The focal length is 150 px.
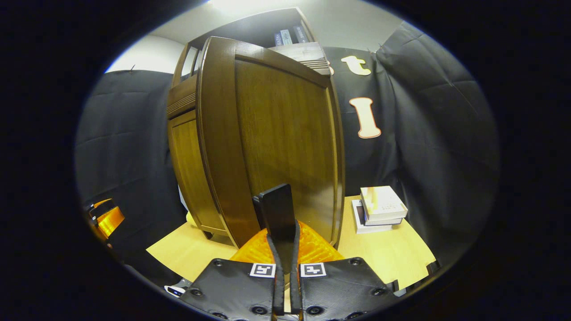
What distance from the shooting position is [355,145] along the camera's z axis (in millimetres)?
848

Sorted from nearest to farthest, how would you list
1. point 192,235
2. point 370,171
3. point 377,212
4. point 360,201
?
point 377,212, point 192,235, point 360,201, point 370,171

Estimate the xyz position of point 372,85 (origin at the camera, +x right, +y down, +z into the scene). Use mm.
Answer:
(625, -649, 764)

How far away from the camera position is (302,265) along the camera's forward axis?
0.064m

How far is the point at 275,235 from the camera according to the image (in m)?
0.108

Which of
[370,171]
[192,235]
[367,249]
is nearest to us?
[367,249]

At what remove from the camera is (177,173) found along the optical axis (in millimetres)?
408

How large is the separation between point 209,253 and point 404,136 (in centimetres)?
126.8

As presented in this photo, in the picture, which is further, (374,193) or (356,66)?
(356,66)

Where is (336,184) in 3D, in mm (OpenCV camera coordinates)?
(117, 55, 322)

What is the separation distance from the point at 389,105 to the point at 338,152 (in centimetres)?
88.4

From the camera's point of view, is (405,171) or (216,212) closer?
(216,212)

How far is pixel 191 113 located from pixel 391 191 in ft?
2.962

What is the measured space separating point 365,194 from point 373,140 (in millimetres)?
449

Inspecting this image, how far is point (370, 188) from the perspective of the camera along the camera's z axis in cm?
66.0

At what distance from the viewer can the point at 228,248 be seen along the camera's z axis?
45.7 cm

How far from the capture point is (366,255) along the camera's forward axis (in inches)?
13.77

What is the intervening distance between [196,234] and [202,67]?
780mm

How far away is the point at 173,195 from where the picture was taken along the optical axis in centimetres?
77.2

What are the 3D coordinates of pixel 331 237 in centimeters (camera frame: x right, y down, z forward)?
(13.4, 25.1, 36.4)

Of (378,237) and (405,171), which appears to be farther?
(405,171)

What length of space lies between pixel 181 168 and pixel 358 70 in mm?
1294

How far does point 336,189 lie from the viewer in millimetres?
326
